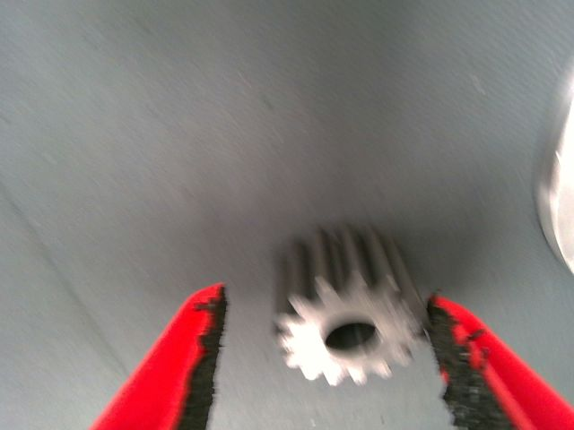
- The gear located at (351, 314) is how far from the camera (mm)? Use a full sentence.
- Relative to the camera, the gear located at (351, 314) sits at a depth of 85 millimetres.
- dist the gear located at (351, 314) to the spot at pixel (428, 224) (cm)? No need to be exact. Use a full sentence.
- The gear located at (351, 314) and the spot at pixel (428, 224) sit about 4 centimetres from each other.
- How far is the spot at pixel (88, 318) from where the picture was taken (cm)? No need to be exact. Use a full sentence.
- The spot at pixel (88, 318) sits 13 centimetres from the camera.
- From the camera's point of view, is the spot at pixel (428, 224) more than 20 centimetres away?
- Nope
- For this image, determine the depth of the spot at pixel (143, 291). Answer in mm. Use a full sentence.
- From the viewpoint of this photo, the spot at pixel (143, 291) is 122 millimetres away.
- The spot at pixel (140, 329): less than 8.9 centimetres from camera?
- Nope
